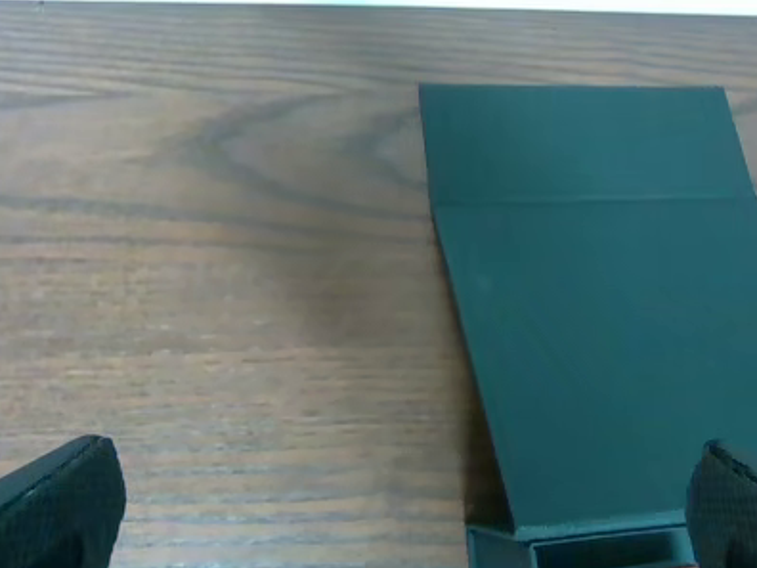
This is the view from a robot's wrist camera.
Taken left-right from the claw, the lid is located 12 centimetres to the right.
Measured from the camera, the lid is 29 centimetres away.
